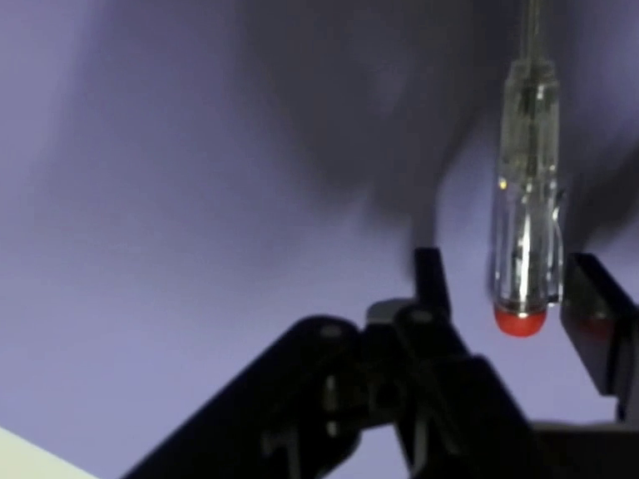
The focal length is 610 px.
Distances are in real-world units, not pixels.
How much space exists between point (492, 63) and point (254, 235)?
3.29 inches

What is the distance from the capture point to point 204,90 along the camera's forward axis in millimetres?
166

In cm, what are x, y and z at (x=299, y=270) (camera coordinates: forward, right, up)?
(18.7, -0.6, -0.9)

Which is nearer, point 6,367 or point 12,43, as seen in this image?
point 12,43

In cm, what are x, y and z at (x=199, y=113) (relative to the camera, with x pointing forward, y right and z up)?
(16.9, -3.2, 3.4)

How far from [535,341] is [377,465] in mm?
76

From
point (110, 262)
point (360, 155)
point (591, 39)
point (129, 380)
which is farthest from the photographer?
point (129, 380)

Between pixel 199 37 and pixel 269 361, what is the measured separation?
0.090 meters

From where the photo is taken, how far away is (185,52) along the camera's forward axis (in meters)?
0.162

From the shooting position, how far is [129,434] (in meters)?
0.228

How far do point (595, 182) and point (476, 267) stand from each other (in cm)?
4.2

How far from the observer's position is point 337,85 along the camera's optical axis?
15.9 cm

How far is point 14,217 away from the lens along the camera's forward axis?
19.3 cm

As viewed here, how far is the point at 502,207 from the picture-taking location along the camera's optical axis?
0.166m

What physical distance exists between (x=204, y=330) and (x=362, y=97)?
92mm

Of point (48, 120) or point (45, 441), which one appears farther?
point (45, 441)

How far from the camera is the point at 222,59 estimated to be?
161 millimetres

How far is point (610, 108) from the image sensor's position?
151 millimetres

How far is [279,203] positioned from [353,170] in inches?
0.93

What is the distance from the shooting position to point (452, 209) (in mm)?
170

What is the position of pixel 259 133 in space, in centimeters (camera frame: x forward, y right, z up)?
(16.9, -1.6, 2.9)

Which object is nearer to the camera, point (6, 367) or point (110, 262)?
point (110, 262)

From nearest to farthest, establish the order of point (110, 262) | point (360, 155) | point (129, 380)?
point (360, 155) → point (110, 262) → point (129, 380)
